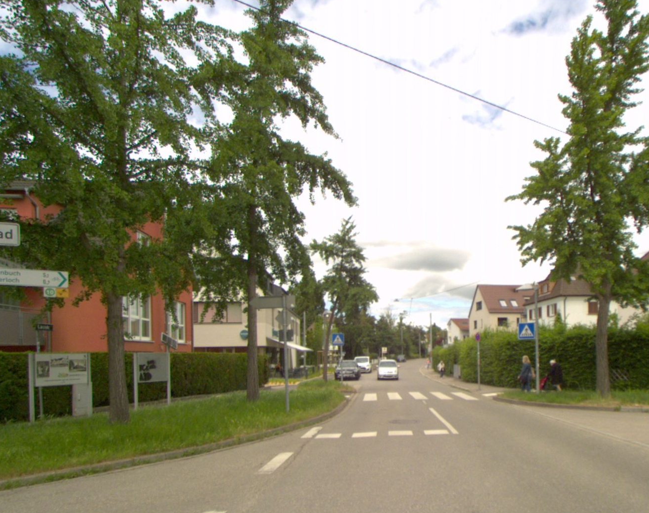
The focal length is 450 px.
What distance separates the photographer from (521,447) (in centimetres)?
729

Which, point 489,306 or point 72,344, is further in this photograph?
point 489,306

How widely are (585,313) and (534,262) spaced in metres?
36.1

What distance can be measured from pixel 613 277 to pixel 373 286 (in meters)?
11.9

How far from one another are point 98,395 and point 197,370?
163 inches

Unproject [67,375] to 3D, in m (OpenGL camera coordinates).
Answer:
(-6.02, -2.93, -11.62)

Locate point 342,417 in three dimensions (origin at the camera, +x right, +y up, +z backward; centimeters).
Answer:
(57, -467, -1267)

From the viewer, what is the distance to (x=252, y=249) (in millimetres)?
14410

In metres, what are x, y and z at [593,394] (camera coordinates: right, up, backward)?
(8.76, -4.31, -12.95)

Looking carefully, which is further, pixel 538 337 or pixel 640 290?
pixel 538 337

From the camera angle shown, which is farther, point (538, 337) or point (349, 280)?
point (349, 280)

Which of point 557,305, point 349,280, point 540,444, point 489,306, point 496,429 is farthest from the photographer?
point 489,306

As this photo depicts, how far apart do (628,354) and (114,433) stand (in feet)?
53.7

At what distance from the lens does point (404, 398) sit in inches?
698

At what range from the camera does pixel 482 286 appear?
68.6 m

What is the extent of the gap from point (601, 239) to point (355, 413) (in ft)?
29.7

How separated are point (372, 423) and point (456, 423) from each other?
224cm

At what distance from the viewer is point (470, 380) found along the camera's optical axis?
1100 inches

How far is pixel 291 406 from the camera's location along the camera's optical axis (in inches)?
507

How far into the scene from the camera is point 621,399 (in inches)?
478

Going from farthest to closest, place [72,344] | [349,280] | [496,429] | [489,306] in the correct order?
1. [489,306]
2. [349,280]
3. [72,344]
4. [496,429]

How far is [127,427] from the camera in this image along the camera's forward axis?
8.96 metres

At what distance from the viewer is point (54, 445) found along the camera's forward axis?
7729 mm
